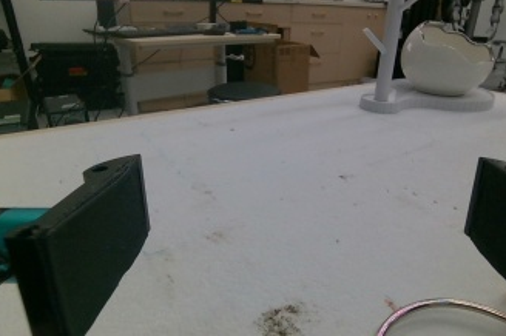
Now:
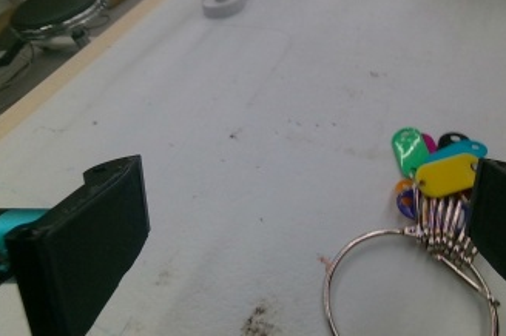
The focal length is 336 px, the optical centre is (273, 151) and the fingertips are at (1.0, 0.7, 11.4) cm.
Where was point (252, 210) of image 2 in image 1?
[332, 230]
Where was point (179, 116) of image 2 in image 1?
[301, 149]
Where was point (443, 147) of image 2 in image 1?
out of view
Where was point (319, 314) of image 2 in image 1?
out of view
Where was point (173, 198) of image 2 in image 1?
[261, 191]
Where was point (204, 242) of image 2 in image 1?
[269, 231]
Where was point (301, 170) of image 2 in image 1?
[401, 224]
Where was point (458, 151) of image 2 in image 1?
out of view
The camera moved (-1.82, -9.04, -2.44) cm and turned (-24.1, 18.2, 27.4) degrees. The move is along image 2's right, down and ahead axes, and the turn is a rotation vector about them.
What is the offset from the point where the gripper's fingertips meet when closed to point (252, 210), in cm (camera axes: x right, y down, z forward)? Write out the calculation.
Match in image 1: (332, 230)
Lens distortion: small
Corrected for the turn = (332, 230) rotated by (24.1, -18.2, -27.4) degrees = (222, 80)
Parallax in y = 80 - 210 = -130 px
Pixels from centre = 80 - 151 = -71 px
Depth = (focal length * move down - pixels from centre * move ahead) / parallax = (336 * (-9.04) - (-71) * (-2.44)) / (-130) = (-3037.44 - 173.24) / (-130) = -3210.68 / (-130) = 24.7 cm
Right of the camera = (x - centre x) * depth / focal length = (252 - 273) * 24.7 / 336 = -1.5 cm
Down from the camera = (y - centre y) * depth / focal length = (210 - 151) * 24.7 / 336 = 4.3 cm
From the fingertips = (right, down, depth) - fingertips = (-1.5, 4.3, 24.7) - (1.0, 0.7, 11.4) = (-2.5, 3.6, 13.3) cm
Between the fingers? no
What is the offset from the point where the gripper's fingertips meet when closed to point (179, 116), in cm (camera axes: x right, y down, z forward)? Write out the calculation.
Match in image 1: (301, 149)
Lens distortion: small
Corrected for the turn = (301, 149) rotated by (24.1, -18.2, -27.4) degrees = (151, 14)
Parallax in y = 14 - 116 = -102 px
Pixels from centre = 14 - 151 = -137 px
Depth = (focal length * move down - pixels from centre * move ahead) / parallax = (336 * (-9.04) - (-137) * (-2.44)) / (-102) = (-3037.44 - 334.28) / (-102) = -3371.72 / (-102) = 33.1 cm
Right of the camera = (x - centre x) * depth / focal length = (179 - 273) * 33.1 / 336 = -9.3 cm
Down from the camera = (y - centre y) * depth / focal length = (116 - 151) * 33.1 / 336 = -3.4 cm
From the fingertips = (right, down, depth) - fingertips = (-9.3, -3.4, 33.1) - (1.0, 0.7, 11.4) = (-10.3, -4.1, 21.7) cm
Between the fingers? no
